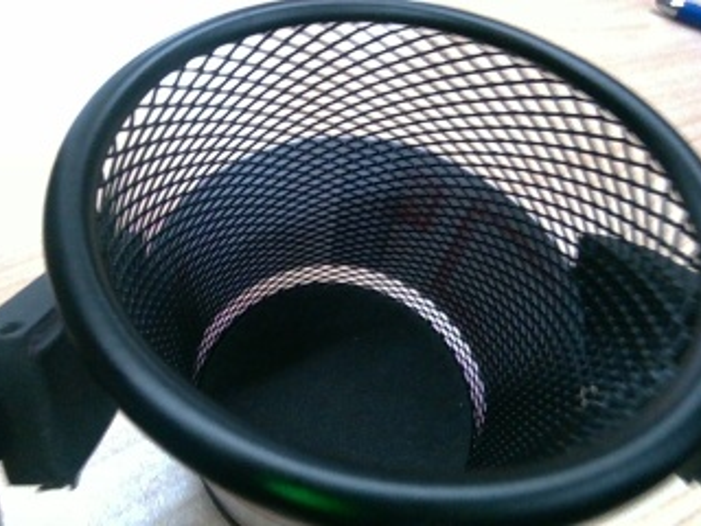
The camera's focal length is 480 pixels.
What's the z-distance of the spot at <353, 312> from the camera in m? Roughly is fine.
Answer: 0.15
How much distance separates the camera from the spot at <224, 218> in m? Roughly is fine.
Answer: 0.11
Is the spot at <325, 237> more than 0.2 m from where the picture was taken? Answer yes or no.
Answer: no
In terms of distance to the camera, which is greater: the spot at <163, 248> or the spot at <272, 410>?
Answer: spot at <272, 410>
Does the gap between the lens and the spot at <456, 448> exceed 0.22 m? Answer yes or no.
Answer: no
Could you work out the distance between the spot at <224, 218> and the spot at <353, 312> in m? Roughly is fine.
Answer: 0.05
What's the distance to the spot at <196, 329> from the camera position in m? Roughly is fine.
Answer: 0.12
